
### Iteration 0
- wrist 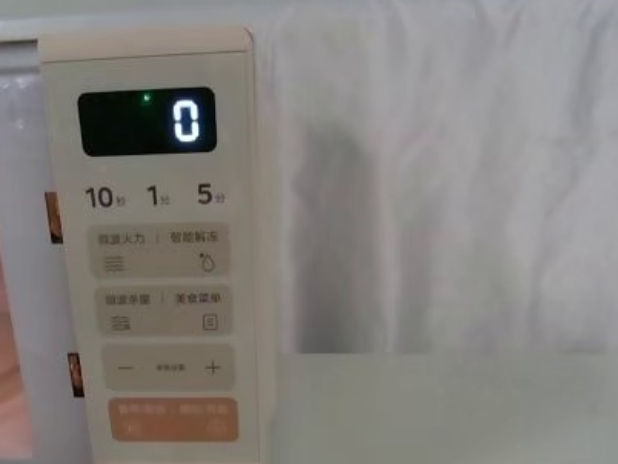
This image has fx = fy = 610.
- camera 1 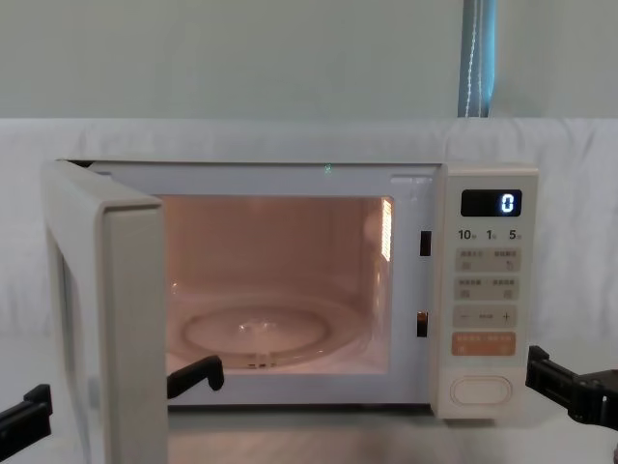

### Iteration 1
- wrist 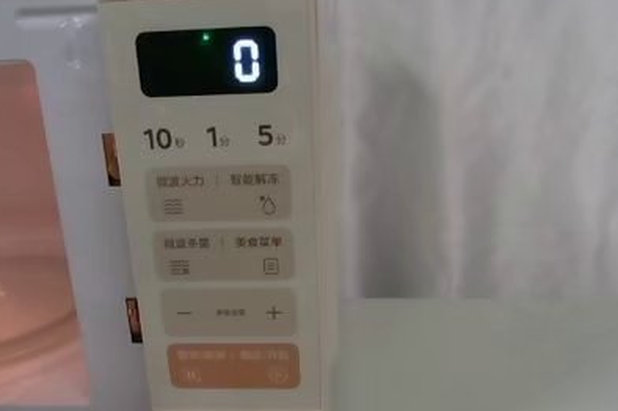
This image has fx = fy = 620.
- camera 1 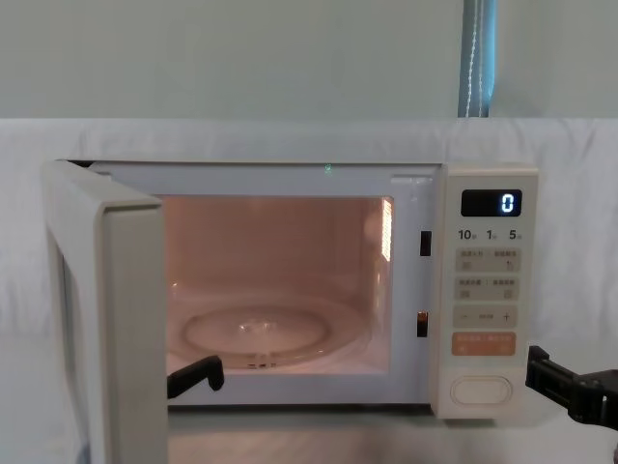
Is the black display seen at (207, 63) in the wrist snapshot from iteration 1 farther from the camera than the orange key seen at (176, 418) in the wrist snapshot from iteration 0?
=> Nope.
